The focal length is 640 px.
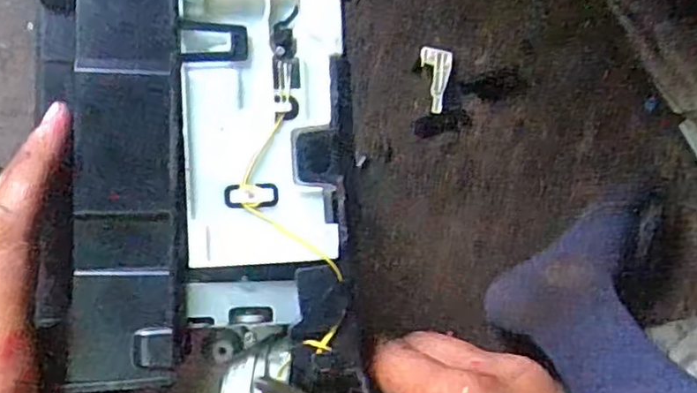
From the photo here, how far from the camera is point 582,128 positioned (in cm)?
76.9

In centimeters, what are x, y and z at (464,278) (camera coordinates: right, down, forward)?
(12.8, 9.0, 70.6)

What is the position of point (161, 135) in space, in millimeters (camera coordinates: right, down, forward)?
(-65, -21, 221)

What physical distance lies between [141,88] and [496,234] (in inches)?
22.19

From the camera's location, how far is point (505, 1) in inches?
29.33

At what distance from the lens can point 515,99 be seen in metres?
0.753

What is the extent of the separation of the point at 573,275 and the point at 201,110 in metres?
0.525

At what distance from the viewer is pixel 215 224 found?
8.80 inches

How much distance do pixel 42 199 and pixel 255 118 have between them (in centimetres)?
7.5

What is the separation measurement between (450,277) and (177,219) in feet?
1.701

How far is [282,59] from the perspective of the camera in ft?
0.759

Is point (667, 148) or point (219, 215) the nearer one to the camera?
point (219, 215)

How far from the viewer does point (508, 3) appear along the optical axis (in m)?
0.746

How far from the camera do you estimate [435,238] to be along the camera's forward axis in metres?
0.710

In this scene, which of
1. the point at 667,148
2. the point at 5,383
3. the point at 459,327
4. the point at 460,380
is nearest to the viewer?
the point at 5,383

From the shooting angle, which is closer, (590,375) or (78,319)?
(78,319)

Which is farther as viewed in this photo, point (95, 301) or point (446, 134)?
point (446, 134)

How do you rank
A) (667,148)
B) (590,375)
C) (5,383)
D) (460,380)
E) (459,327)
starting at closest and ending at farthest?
(5,383) < (460,380) < (590,375) < (459,327) < (667,148)

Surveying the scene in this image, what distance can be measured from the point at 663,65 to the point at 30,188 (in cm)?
76.2

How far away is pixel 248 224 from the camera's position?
22.6 centimetres

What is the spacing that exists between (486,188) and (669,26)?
287mm

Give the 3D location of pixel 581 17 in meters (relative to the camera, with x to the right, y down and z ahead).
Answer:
(0.274, -0.211, 0.760)

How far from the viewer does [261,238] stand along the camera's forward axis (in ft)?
0.742
